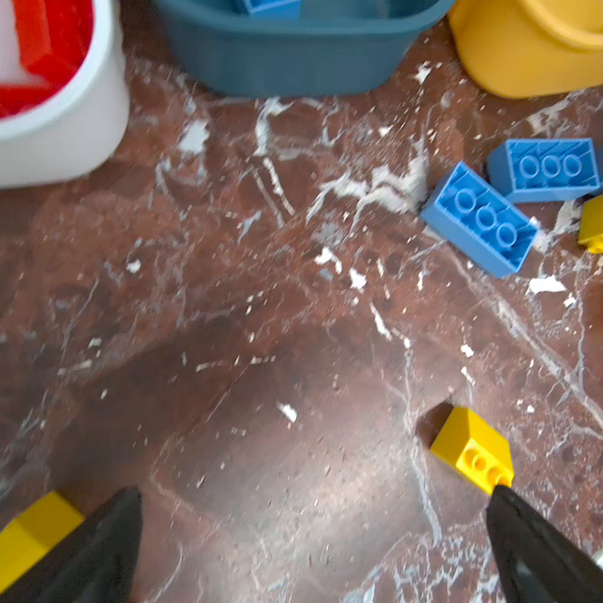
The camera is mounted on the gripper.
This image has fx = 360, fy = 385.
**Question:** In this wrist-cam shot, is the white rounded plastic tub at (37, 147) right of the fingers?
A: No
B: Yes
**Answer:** A

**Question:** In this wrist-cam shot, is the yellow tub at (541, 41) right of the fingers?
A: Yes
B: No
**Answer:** A

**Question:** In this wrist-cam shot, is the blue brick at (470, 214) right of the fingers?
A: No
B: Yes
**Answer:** B

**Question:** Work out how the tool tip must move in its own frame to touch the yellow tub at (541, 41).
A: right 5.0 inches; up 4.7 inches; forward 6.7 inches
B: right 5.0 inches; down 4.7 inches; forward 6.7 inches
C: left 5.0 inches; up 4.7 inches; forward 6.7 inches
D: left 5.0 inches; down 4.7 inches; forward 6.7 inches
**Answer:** A

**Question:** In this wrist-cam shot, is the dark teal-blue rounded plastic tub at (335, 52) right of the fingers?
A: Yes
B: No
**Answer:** A

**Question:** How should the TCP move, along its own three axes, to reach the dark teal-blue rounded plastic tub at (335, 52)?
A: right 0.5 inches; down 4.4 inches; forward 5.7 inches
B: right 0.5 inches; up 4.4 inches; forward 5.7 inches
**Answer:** B

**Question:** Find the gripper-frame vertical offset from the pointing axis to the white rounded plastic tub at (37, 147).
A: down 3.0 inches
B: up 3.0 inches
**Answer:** B

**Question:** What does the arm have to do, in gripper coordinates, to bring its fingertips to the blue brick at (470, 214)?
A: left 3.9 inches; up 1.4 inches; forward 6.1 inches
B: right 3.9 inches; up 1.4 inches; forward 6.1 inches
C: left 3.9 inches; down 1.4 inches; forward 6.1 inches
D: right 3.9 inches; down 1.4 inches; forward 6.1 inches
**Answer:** B

